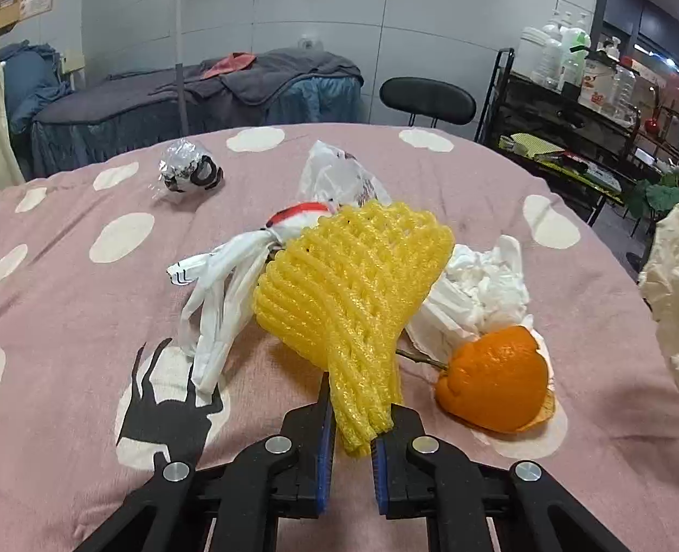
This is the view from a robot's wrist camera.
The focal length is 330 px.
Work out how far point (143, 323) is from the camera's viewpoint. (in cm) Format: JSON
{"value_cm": 18.0}
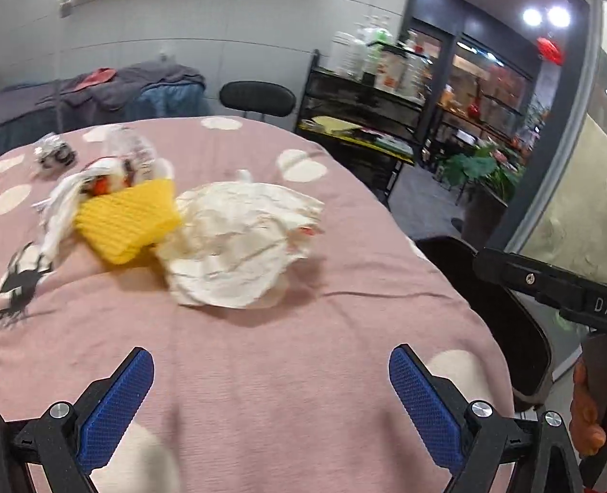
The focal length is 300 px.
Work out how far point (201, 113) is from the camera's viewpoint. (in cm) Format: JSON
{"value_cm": 109.2}
